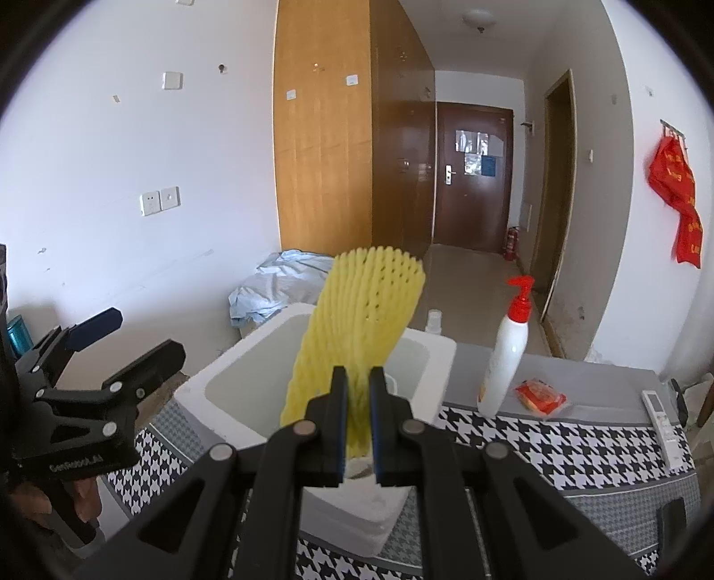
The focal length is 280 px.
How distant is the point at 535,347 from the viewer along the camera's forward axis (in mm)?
1608

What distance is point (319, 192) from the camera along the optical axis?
1.37 m

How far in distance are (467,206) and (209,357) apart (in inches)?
134.92

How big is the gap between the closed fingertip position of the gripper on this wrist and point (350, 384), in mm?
8

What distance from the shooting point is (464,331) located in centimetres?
182.5

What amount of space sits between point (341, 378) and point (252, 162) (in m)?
1.46

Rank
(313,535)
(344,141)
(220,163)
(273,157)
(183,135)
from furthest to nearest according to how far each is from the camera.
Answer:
(273,157) → (344,141) → (220,163) → (183,135) → (313,535)

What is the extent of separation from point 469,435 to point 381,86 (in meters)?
1.54

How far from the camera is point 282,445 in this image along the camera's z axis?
69 millimetres

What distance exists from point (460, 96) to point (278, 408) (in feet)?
12.91

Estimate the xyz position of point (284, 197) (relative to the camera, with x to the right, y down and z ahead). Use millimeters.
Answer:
(-424, -616, 1464)

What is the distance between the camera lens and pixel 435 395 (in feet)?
0.58

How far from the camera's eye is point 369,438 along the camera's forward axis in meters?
0.11

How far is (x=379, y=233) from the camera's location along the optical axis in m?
1.50

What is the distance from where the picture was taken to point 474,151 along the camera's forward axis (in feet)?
9.58

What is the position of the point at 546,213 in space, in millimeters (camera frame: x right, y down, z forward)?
(1786, -849, 2036)

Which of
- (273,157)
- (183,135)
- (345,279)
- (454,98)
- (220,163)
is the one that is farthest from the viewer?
(454,98)

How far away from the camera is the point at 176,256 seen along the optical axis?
94.9 centimetres

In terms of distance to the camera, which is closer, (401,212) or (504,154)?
(401,212)

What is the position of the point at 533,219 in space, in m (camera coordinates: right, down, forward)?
(1.870, -0.890, 2.367)

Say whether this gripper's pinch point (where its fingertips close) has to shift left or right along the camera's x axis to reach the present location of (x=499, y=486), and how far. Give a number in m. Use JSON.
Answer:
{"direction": "right", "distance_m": 0.034}

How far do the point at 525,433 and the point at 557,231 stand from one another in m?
2.57

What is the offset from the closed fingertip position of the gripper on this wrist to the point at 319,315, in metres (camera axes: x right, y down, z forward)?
(-0.022, -0.030, 0.023)

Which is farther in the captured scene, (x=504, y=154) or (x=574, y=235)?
(x=504, y=154)

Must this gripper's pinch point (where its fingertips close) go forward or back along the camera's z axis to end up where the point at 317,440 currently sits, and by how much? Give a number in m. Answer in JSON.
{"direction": "back", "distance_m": 0.053}

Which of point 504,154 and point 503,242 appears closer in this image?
point 504,154

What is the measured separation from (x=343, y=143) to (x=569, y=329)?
169.6cm
